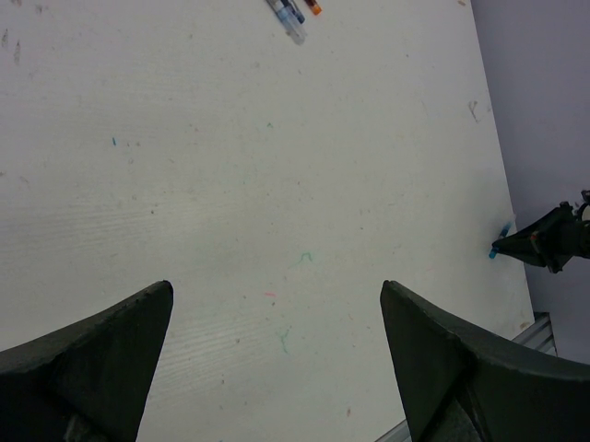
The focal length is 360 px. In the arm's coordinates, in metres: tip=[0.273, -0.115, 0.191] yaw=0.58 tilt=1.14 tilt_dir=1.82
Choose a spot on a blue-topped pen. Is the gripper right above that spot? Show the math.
Blue-topped pen: pixel (293, 28)
Spot straight below the gripper: (158, 287)
Offset right in the image: about 0.133 m
Offset up in the image: about 0.307 m
Image right, in the arm's axes = (cos(yaw), sin(yaw)) = (cos(0.58), sin(0.58)) = (0.836, 0.548)
Image up, in the arm's axes = (-sin(yaw), cos(yaw)) = (-0.548, 0.836)
Move = offset right * image right + offset up * image up = 0.133 * (0.836, 0.548) + 0.307 * (-0.548, 0.836) = (-0.057, 0.330) m
Target = tip + move = (0.273, -0.115) + (-0.057, 0.330) = (0.216, 0.215) m
Distance to move = sqrt((-0.057)^2 + 0.330^2) = 0.335 m
Lined up (within 0.02 m)? 0.335 >= 0.02, so no
